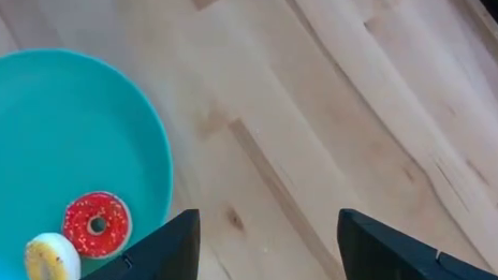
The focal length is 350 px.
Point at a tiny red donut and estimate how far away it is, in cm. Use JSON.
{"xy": [97, 227], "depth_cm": 25.9}
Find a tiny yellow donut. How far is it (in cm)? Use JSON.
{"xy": [50, 256], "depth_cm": 23.8}
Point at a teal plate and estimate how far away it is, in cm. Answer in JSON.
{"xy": [42, 131], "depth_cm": 28.0}
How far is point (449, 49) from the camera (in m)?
0.29
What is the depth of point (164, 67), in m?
0.29
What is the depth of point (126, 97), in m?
0.27
